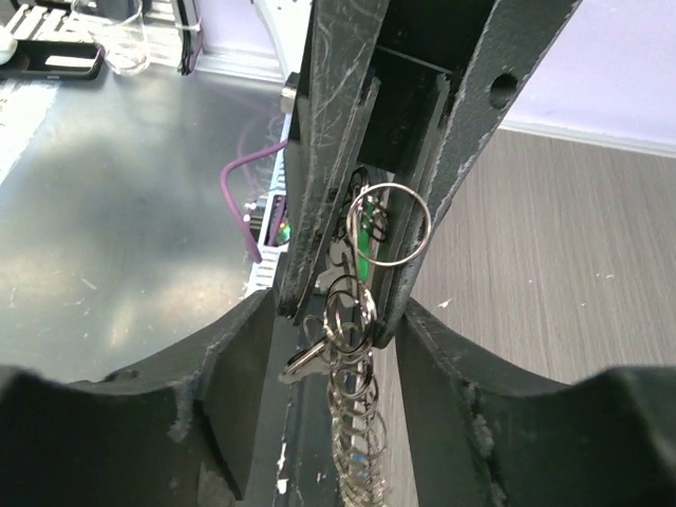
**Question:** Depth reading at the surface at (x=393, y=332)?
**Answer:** It's 4.8 inches away.

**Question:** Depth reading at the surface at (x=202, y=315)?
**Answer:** It's 18.7 inches away.

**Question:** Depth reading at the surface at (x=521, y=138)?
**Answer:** It's 26.1 inches away.

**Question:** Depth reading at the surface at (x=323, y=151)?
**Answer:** It's 4.5 inches away.

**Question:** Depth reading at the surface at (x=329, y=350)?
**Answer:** It's 4.9 inches away.

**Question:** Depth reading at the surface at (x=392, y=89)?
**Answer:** It's 5.6 inches away.

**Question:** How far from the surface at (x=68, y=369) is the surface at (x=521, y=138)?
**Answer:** ~27.4 inches

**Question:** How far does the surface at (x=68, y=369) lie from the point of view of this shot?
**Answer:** I'd say 17.0 inches.

